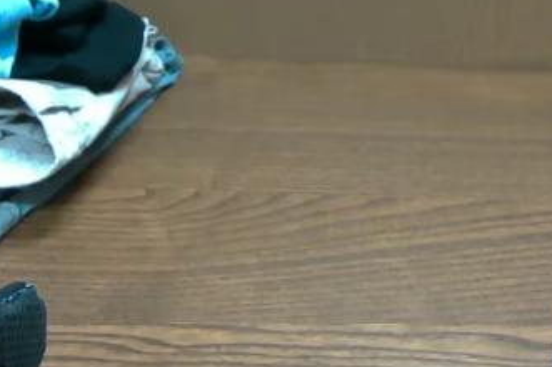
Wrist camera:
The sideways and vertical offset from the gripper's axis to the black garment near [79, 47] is 0.167 metres to the left and 0.054 metres down.
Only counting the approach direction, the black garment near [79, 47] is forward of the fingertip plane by 0.312 metres.
